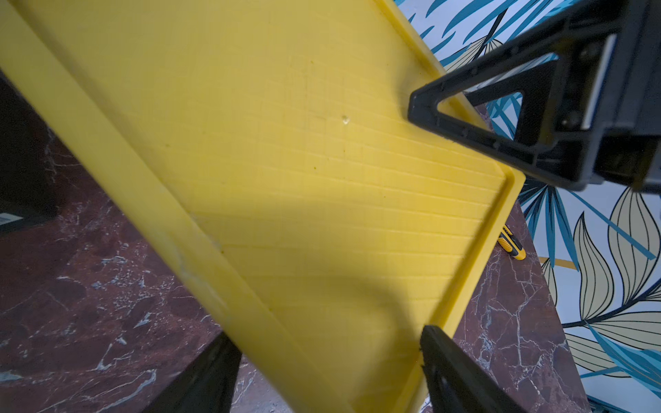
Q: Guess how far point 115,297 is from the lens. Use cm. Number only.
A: 23.3
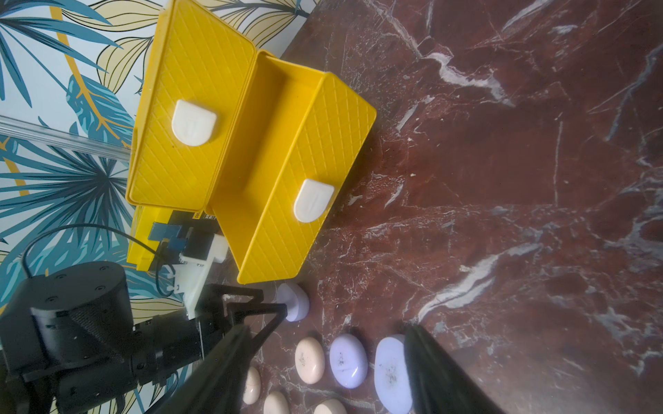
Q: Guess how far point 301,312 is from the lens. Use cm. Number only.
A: 32.7
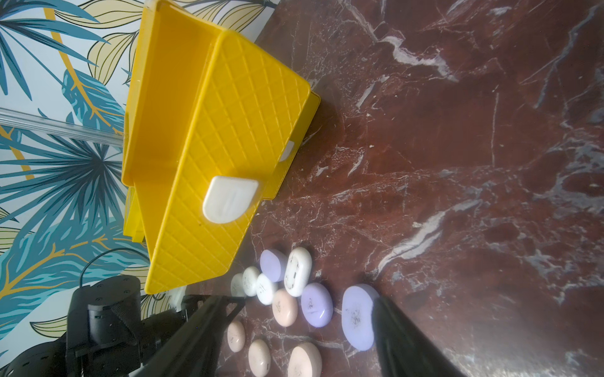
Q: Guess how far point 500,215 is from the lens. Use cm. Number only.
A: 17.5
